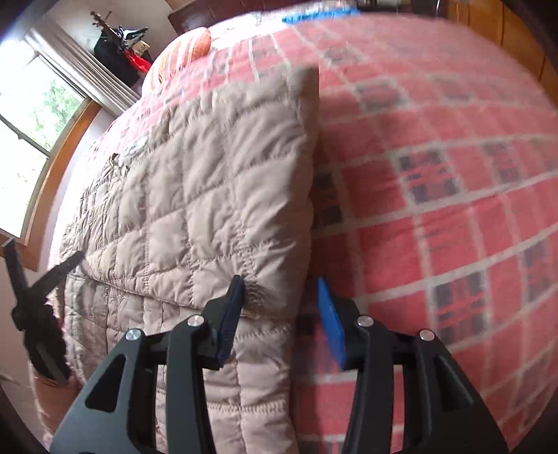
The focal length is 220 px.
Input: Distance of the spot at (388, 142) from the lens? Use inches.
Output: About 6.4 inches.
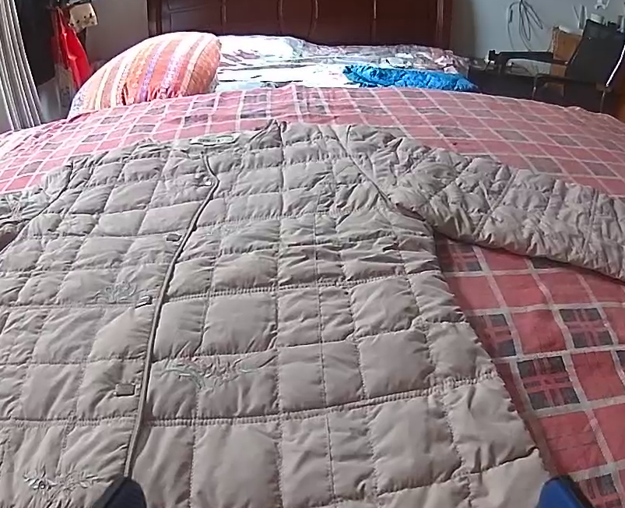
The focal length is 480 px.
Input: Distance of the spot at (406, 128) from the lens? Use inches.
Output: About 26.4 inches.
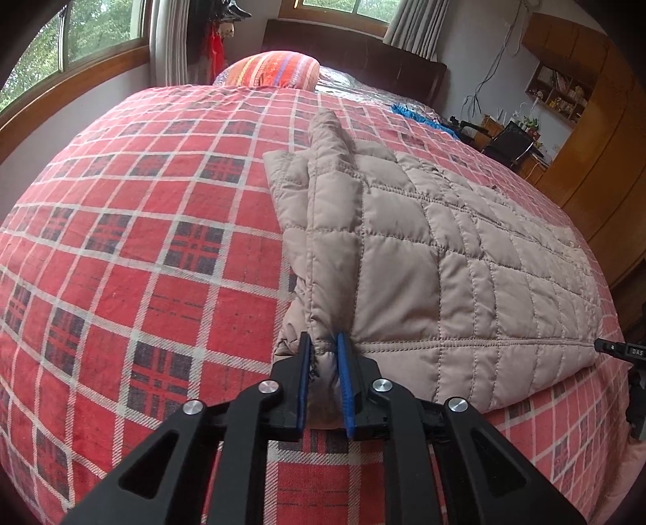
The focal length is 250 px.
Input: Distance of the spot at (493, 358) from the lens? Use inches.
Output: About 4.9 inches.
